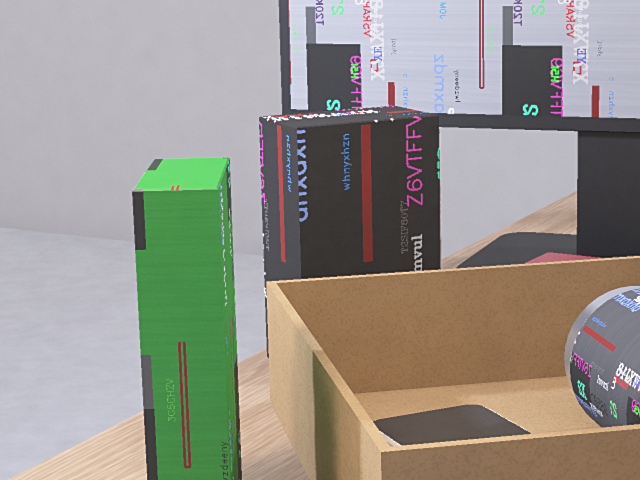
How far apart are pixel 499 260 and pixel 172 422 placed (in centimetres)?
59.0

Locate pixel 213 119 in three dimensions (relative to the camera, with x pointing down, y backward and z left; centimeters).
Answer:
(-35.1, -435.9, 31.0)

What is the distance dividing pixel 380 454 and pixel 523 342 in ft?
1.105

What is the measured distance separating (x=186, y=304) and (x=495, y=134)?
10.844 feet

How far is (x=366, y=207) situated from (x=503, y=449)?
0.348 meters

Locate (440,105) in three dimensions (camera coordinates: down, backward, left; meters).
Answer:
(-0.111, -1.237, -0.100)

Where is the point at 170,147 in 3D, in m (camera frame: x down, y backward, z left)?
(-0.275, -4.458, 0.445)

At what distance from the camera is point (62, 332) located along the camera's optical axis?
11.770 feet

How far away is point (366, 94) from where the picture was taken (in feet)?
4.137

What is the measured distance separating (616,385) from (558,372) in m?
0.185

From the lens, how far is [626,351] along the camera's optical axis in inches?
29.33

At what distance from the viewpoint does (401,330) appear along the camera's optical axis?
2.958 ft

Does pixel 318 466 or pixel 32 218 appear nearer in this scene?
pixel 318 466

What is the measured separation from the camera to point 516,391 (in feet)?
2.954

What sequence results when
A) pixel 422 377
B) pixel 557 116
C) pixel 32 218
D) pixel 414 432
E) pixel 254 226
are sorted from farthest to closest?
pixel 32 218, pixel 254 226, pixel 557 116, pixel 422 377, pixel 414 432

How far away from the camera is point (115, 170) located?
4.583 m

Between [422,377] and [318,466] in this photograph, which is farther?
[422,377]

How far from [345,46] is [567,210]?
32.9 cm

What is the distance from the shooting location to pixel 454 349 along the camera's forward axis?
911 mm

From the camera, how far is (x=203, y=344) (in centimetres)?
65.9

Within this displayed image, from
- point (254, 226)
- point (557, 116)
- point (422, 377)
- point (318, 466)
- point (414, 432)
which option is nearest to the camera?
point (318, 466)

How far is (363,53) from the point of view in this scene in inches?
49.39

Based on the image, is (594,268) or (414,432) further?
(594,268)
